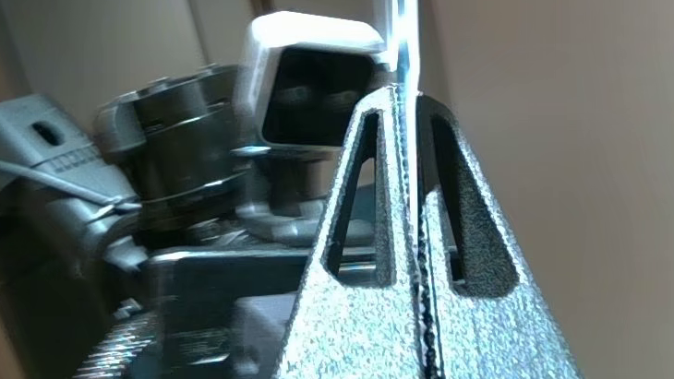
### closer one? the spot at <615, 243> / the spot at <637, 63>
the spot at <637, 63>

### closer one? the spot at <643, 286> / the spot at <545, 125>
the spot at <643, 286>

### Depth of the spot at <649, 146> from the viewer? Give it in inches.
18.6 inches

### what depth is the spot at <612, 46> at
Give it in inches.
18.9 inches

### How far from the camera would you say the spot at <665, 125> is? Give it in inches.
17.4 inches

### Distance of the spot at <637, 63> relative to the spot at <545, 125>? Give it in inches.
8.5 inches

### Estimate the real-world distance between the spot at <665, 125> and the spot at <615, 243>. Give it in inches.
6.9 inches

